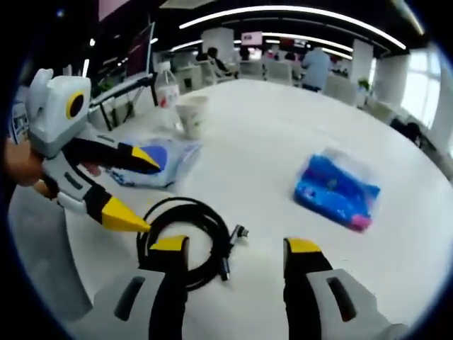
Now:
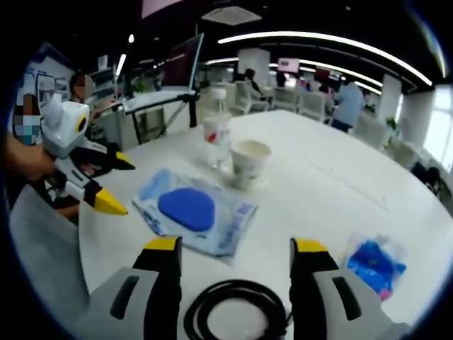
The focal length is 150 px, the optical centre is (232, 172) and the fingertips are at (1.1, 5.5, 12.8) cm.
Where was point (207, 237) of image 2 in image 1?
[158, 175]
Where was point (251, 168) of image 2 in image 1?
[193, 116]
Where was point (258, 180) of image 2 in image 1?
[204, 126]
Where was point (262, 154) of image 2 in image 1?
[202, 102]
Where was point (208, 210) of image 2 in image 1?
[161, 158]
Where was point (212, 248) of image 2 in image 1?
[162, 182]
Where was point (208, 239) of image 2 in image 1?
[159, 176]
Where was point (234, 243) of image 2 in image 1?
[177, 173]
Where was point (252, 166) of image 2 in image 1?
[193, 113]
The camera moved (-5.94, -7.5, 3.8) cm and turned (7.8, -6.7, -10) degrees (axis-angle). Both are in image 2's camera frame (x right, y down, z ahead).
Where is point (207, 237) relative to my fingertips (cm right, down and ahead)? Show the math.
Match in image 1: (158, 175)
Lens distortion: too large to triangulate
Depth ~ 19.7 cm
Right of the camera ~ -3.7 cm
Down from the camera ~ 9.3 cm
Offset = (right, down, depth) - fingertips = (-3.7, 9.3, 19.7) - (1.1, 5.5, 12.8) = (-4.8, 3.8, 6.9) cm
Would the fingertips close on that exact spot? no
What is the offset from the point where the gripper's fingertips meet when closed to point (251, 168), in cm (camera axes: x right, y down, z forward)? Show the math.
Match in image 1: (193, 116)
Lens distortion: too large to triangulate
Depth ~ 25.6 cm
Right of the camera = (x - centre x) * depth / focal length = (251 - 232) * 25.6 / 150 = 3.2 cm
Down from the camera = (y - centre y) * depth / focal length = (168 - 172) * 25.6 / 150 = -0.7 cm
Offset = (right, down, depth) - fingertips = (3.2, -0.7, 25.6) - (1.1, 5.5, 12.8) = (2.1, -6.2, 12.8) cm
Would the fingertips close on that exact spot? no
